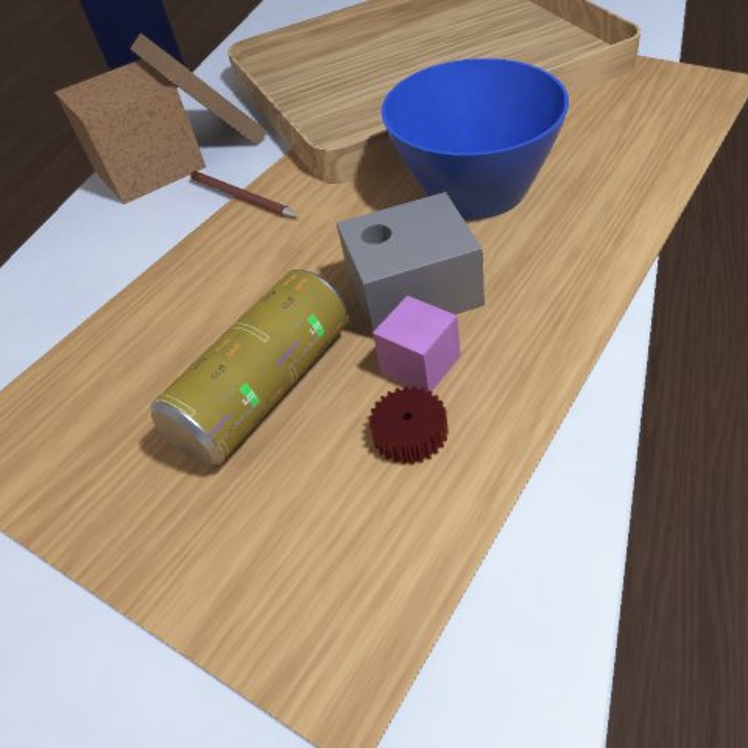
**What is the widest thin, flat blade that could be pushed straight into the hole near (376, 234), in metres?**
Approximately 0.02 m.

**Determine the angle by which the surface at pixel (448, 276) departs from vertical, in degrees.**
Approximately 0 deg.

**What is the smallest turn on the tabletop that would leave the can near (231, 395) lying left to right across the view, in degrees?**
Approximately 55 deg.

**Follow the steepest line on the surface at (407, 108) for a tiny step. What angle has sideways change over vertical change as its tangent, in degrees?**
Approximately 19 deg.

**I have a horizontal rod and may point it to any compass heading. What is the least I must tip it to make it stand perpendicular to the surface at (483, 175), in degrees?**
Approximately 20 deg.

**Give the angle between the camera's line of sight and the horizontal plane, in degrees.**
Approximately 48 deg.

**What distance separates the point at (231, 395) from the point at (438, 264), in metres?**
Approximately 0.16 m.

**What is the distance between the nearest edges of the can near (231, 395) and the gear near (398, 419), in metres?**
Approximately 0.05 m.

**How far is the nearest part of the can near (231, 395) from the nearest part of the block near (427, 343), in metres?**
Approximately 0.03 m.

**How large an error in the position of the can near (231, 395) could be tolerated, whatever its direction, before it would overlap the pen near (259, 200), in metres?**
Approximately 0.11 m.

